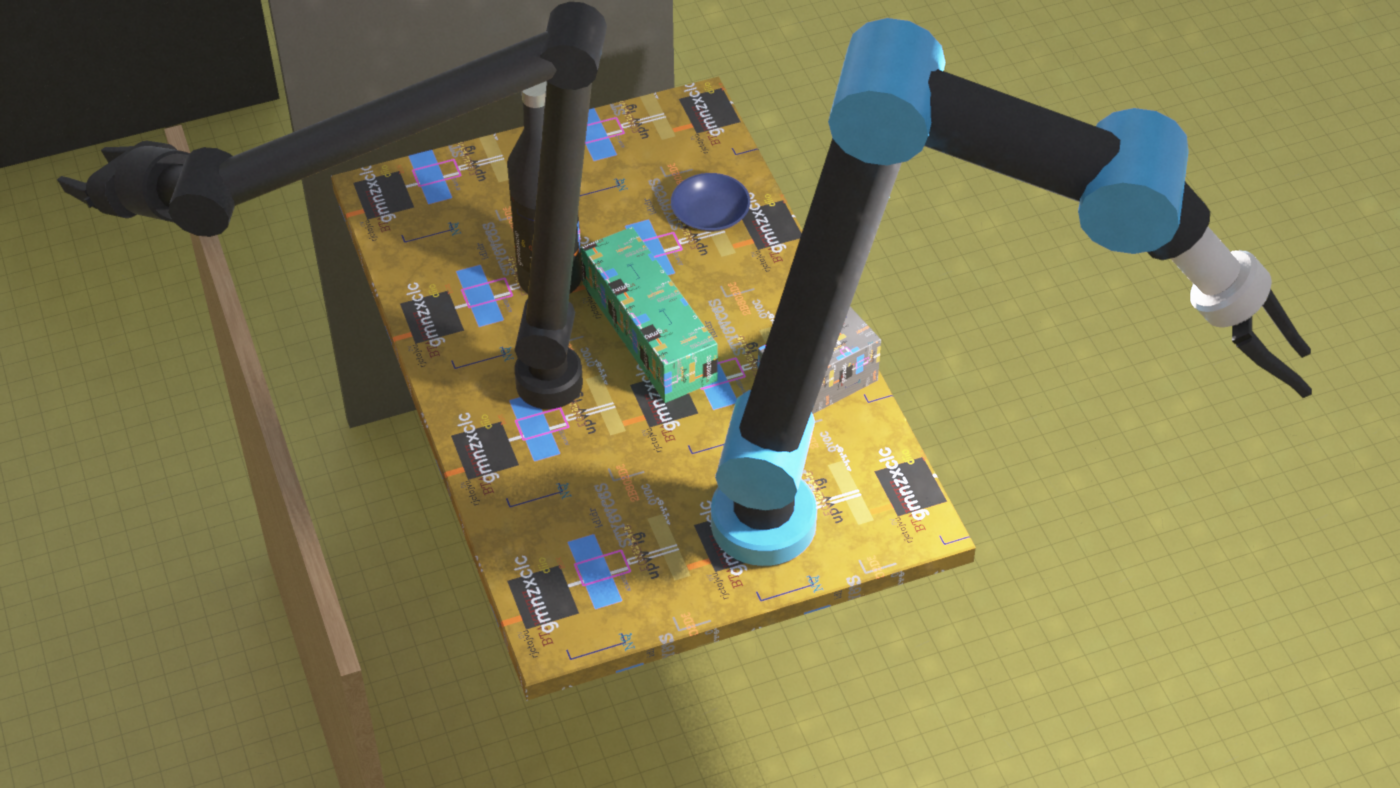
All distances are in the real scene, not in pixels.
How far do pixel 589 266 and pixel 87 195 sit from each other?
1.968ft

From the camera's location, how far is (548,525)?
2.607 m

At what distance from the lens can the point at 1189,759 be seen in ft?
10.660

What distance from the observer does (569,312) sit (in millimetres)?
2660

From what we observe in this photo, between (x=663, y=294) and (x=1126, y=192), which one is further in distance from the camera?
(x=663, y=294)

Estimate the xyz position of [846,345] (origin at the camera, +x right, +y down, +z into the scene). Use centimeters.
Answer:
(16.2, -5.4, 267.4)

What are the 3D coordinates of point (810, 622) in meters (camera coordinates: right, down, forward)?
(0.155, 0.321, 3.395)

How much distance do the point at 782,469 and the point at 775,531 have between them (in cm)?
12.9

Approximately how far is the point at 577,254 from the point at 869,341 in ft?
1.191

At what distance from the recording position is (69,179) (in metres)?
2.508

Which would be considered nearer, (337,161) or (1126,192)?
(1126,192)

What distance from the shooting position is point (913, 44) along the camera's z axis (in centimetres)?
207.0

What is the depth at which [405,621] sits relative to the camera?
3.400 metres

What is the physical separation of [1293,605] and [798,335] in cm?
137.4

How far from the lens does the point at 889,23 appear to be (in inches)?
81.97

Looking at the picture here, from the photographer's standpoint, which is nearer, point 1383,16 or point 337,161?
point 337,161

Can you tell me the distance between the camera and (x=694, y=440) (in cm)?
268.1
